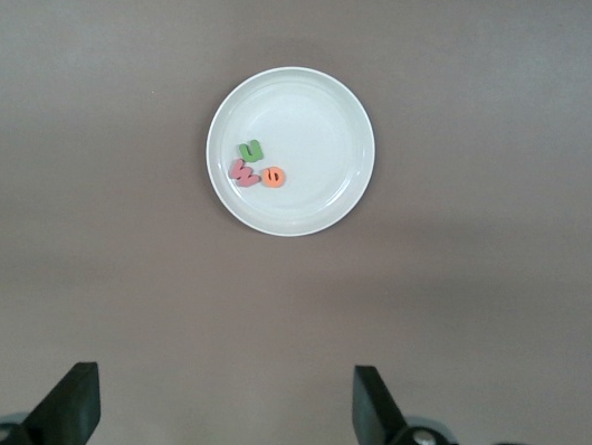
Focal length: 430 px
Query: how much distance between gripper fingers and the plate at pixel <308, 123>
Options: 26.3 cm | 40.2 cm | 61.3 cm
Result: 40.2 cm
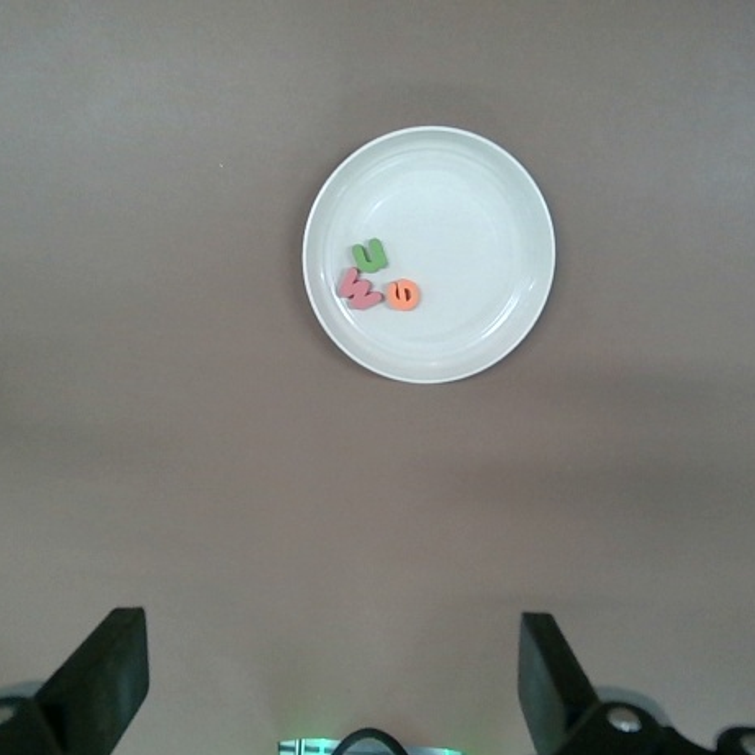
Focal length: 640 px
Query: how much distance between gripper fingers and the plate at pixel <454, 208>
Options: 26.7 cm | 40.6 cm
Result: 40.6 cm
